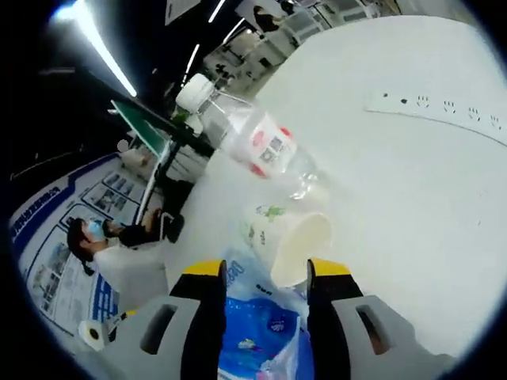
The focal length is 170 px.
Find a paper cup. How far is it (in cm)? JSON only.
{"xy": [283, 237], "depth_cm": 11.7}
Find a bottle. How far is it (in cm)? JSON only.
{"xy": [240, 128], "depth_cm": 12.7}
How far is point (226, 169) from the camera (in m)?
0.407
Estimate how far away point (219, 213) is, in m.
0.335
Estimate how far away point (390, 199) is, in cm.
12.6
